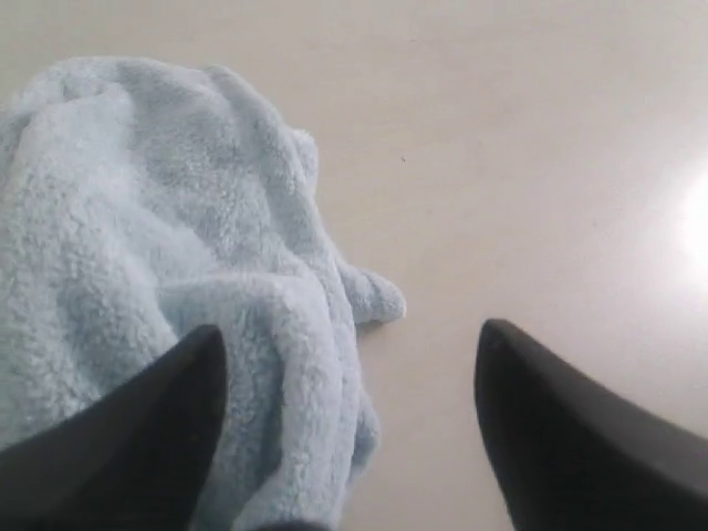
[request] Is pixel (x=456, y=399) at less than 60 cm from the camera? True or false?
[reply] true
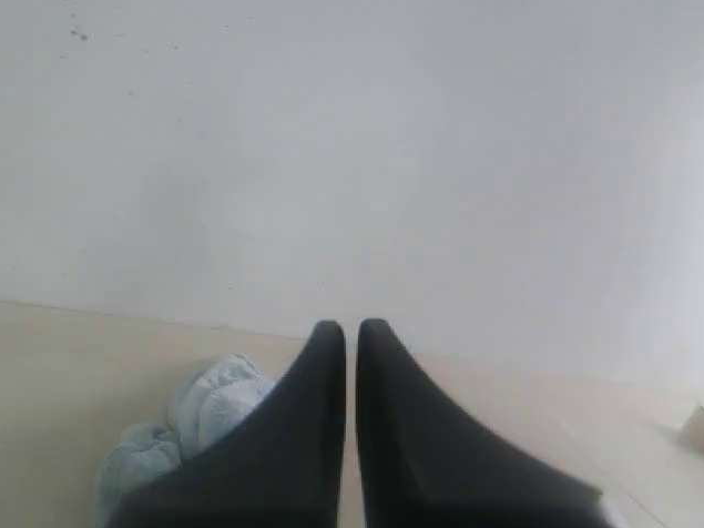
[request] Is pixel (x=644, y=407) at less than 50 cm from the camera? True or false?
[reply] false
